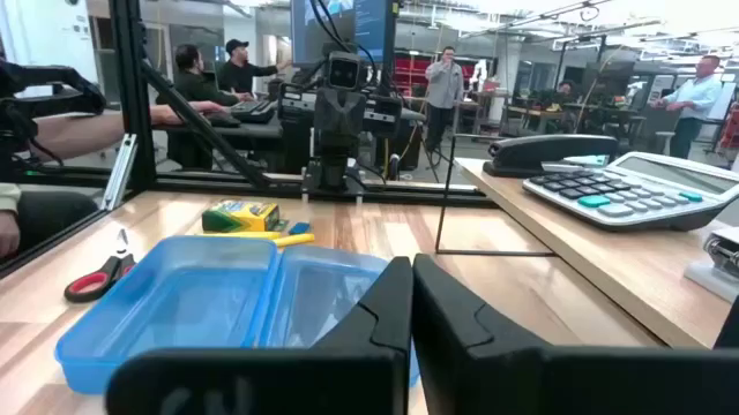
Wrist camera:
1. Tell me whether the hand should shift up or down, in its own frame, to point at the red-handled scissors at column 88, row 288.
down
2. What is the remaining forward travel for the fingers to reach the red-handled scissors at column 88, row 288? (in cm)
23.3cm
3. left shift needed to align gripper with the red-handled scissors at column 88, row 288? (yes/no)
yes
